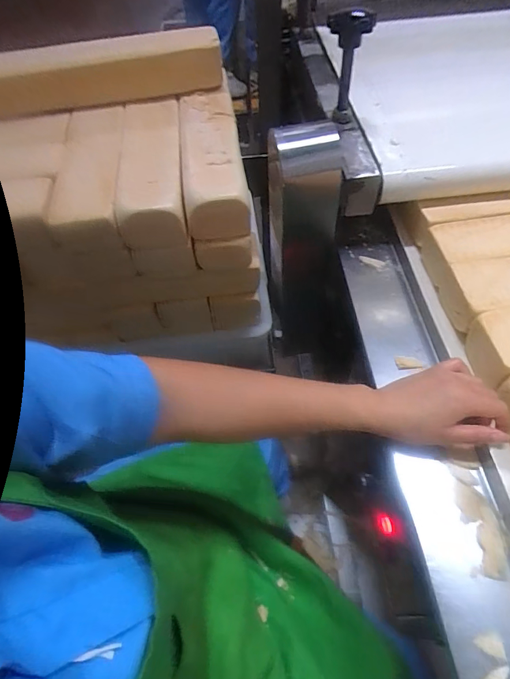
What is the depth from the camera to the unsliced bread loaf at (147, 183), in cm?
55.0
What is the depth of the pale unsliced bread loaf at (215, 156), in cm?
54.6
